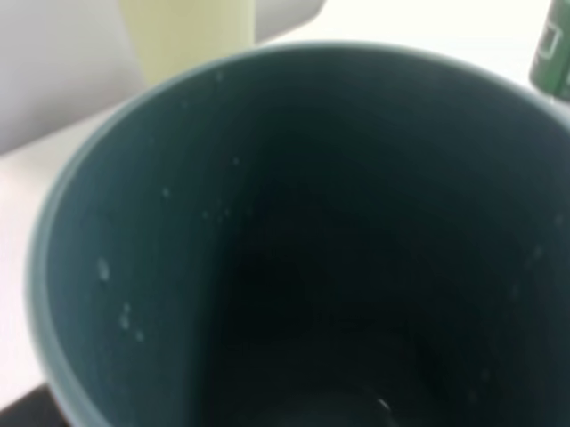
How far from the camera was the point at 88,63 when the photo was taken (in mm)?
408

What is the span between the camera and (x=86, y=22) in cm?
38.9

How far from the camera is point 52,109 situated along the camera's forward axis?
1.349 ft

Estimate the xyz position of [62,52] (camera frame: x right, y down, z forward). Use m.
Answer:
(-0.158, -0.114, 0.392)

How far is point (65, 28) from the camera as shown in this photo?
0.382 m

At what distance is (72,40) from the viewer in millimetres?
390

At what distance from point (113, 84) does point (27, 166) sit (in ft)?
0.350

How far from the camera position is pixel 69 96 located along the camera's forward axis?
413 millimetres

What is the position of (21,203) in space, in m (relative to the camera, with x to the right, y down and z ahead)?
(-0.156, -0.004, 0.325)

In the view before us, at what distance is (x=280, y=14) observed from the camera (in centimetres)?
50.5

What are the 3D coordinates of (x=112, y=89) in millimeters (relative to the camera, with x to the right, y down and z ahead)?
(-135, -96, 430)

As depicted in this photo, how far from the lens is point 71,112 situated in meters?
0.420

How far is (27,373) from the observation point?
0.238m

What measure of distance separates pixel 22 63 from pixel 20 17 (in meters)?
0.032
